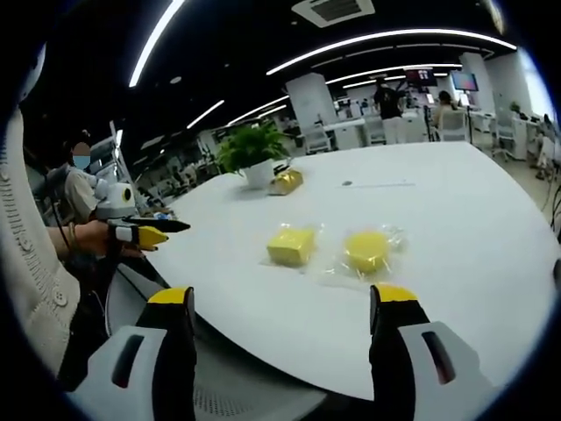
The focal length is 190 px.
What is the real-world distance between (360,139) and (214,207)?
2.94 metres

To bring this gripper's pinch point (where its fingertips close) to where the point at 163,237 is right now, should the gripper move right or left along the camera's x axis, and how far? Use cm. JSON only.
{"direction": "left", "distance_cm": 17.9}

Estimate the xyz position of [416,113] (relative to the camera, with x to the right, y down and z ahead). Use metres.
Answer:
(2.337, -1.630, 2.260)

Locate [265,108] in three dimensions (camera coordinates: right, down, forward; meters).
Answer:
(-0.506, -3.032, 5.061)

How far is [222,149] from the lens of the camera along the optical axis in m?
0.86

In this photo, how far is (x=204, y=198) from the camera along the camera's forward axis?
123.8 cm

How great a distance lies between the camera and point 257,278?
14.30 inches

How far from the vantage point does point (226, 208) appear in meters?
0.86

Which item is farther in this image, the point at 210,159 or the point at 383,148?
the point at 210,159

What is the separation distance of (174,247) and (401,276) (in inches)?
29.23

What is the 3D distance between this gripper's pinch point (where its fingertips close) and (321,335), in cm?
15.5

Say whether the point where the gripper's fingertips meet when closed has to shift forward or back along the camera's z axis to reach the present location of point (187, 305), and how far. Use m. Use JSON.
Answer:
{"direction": "back", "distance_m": 0.049}

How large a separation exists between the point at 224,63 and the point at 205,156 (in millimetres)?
3108

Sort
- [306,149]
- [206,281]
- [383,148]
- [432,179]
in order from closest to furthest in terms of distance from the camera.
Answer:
[206,281] < [432,179] < [383,148] < [306,149]

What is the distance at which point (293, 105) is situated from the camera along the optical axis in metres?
4.83

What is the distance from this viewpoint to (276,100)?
4.96 m

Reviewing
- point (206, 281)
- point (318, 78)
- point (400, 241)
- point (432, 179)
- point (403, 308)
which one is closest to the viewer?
point (403, 308)

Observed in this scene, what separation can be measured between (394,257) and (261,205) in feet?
1.76

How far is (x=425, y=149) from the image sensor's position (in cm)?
70.4

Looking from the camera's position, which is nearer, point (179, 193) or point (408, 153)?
point (408, 153)

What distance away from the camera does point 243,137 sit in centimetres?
81.2

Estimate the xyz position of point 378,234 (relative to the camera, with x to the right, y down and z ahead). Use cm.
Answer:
(17.2, 4.8, 29.6)

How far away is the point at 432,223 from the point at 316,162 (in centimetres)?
84.0

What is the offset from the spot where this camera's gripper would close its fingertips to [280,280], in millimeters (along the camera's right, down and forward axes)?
(-13, 85, 212)

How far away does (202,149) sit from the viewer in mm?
5355

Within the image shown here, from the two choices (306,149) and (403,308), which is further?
(306,149)

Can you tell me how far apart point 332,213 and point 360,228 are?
4.52 inches
